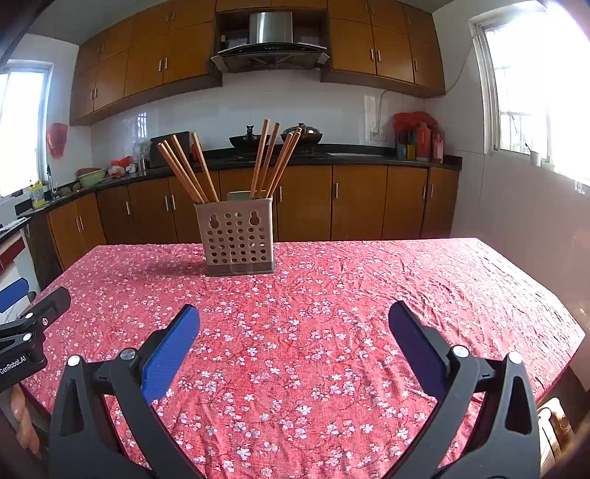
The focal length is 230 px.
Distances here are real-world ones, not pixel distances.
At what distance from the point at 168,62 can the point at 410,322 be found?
6.853ft

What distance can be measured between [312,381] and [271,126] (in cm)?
198.5

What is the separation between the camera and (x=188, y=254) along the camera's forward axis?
1.612 feet

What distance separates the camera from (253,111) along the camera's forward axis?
1.762m

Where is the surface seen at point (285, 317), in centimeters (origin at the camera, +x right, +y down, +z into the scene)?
(-1.3, 11.1, 31.4)

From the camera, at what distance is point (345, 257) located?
483 millimetres

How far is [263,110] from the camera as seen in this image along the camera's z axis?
5.794ft

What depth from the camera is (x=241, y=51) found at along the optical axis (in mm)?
1186

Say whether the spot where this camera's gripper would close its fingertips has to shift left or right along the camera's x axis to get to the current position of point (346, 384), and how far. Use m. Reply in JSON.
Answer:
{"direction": "right", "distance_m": 0.055}

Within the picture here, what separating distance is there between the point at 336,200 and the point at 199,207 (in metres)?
1.312

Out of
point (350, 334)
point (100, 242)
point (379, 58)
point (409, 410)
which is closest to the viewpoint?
point (409, 410)

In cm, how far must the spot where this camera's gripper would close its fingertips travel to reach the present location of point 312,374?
14.9

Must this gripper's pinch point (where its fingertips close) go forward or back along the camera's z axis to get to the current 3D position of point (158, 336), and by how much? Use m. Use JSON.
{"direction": "back", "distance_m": 0.054}

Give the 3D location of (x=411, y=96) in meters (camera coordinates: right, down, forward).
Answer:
(1.192, -1.459, 1.766)

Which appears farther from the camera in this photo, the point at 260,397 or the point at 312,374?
the point at 312,374

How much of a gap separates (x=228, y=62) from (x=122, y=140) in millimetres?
1367

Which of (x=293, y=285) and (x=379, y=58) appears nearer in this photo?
(x=293, y=285)

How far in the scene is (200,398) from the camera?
183mm

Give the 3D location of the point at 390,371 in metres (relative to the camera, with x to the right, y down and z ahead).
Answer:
(0.111, 0.152, 0.214)

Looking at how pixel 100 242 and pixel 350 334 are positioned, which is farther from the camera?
pixel 100 242

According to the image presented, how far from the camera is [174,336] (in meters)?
0.081

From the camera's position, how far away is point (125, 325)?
26.6 cm

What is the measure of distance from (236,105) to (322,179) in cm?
107.8

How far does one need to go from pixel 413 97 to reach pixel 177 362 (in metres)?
2.601

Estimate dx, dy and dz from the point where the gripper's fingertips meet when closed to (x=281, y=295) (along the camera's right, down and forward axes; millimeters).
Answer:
(-22, 54, 232)

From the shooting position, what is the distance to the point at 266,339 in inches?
10.73

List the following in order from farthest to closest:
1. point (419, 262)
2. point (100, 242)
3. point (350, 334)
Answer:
point (100, 242) → point (419, 262) → point (350, 334)
